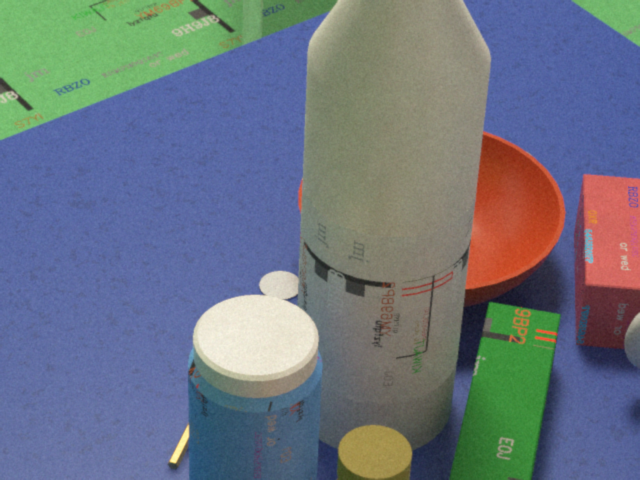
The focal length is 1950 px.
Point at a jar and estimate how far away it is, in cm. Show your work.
Location: (254, 392)
Edge pixels: (188, 387), (320, 387)
Size in pixels = 320 - 188 = 132 px
Physical size ≈ 6.3 cm
Distance = focal length * physical size / size in pixels = 1950 * 6.3 / 132 = 93.1 cm
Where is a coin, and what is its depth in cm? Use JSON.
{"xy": [279, 285], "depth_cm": 115.1}
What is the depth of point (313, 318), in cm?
101.2
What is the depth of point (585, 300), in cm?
110.1
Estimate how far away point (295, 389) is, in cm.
92.4
